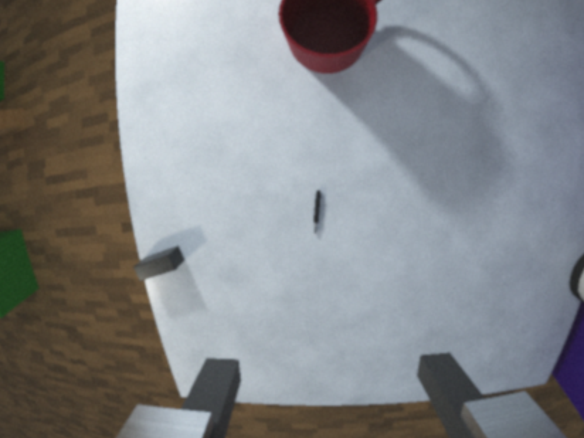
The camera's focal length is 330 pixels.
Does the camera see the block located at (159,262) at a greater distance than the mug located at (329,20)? yes
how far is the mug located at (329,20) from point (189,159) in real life 23.5 centimetres
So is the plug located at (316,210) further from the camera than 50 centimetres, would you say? no
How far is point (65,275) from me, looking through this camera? 139.8 centimetres
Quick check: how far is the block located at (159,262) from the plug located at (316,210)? 21.1 centimetres
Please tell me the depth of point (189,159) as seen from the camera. 38.9 centimetres
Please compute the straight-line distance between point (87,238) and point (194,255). 122.5 centimetres
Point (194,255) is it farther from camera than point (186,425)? yes
